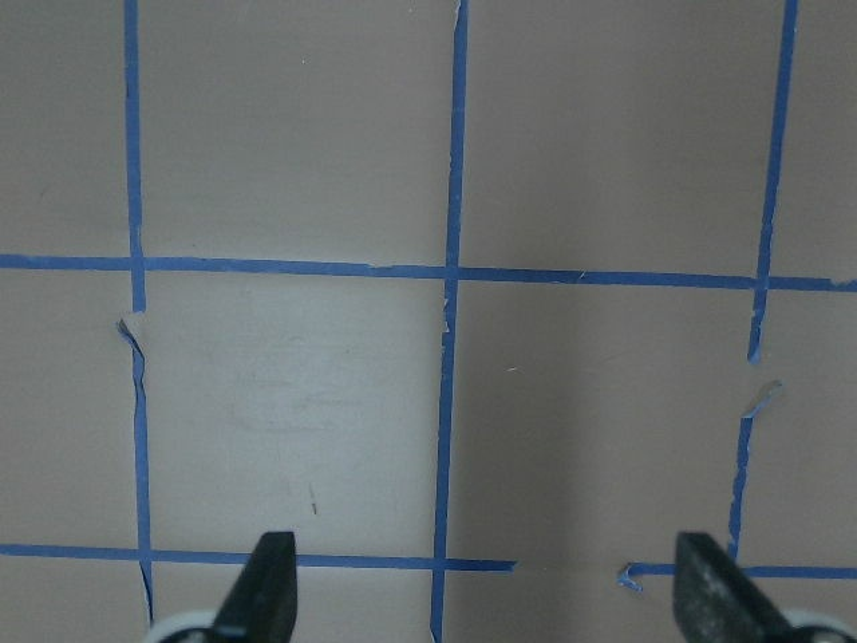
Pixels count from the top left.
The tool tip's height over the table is 0.330 meters.
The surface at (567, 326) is 0.000 meters above the table.
